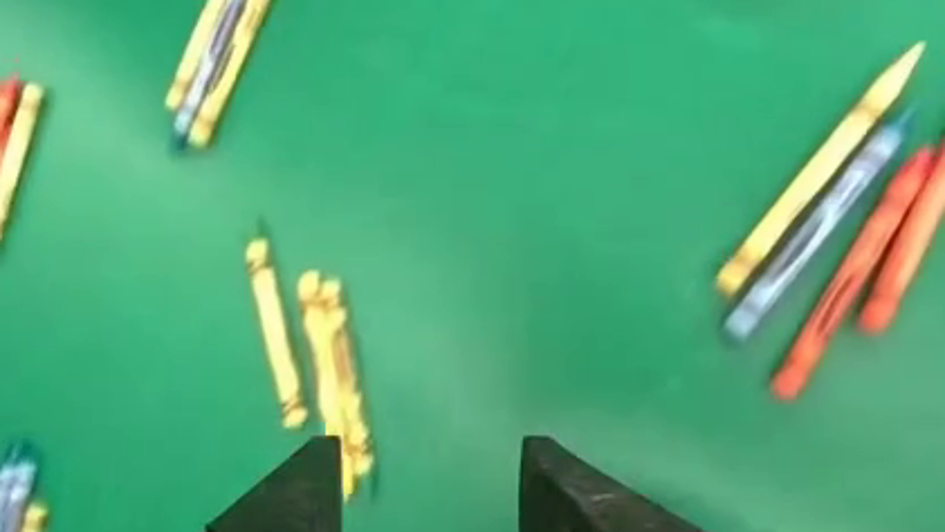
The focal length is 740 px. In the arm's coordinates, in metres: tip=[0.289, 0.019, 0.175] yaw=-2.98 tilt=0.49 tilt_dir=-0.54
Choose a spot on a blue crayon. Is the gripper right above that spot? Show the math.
Blue crayon: pixel (766, 290)
Where the gripper would land: (579, 382)
Gap right in the image ≈ 0.061 m
Gap up in the image ≈ 0.034 m
Image right, in the arm's axes = (cos(yaw), sin(yaw)) = (cos(-2.98), sin(-2.98)) = (-0.987, -0.161)
Image up, in the arm's axes = (-sin(yaw), cos(yaw)) = (0.161, -0.987)
Move = gap right * image right + gap up * image up = 0.061 * (-0.987, -0.161) + 0.034 * (0.161, -0.987) = (-0.055, -0.043) m
New position = tip + move = (0.289, 0.019) + (-0.055, -0.043) = (0.234, -0.024) m
Distance to move = sqrt((-0.055)^2 + (-0.043)^2) = 0.070 m
Lined up (within 0.02 m)? 0.070 >= 0.02, so no
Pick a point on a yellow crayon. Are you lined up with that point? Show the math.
Yellow crayon: pixel (824, 160)
Where the gripper would land: (579, 382)
Gap right in the image ≈ 0.077 m
Gap up in the image ≈ 0.077 m
Image right, in the arm's axes = (cos(yaw), sin(yaw)) = (cos(-2.98), sin(-2.98)) = (-0.987, -0.161)
Image up, in the arm's axes = (-sin(yaw), cos(yaw)) = (0.161, -0.987)
Move = gap right * image right + gap up * image up = 0.077 * (-0.987, -0.161) + 0.077 * (0.161, -0.987) = (-0.064, -0.088) m
New position = tip + move = (0.289, 0.019) + (-0.064, -0.088) = (0.225, -0.069) m
Distance to move = sqrt((-0.064)^2 + (-0.088)^2) = 0.109 m
Lined up (within 0.02 m)? 0.109 >= 0.02, so no
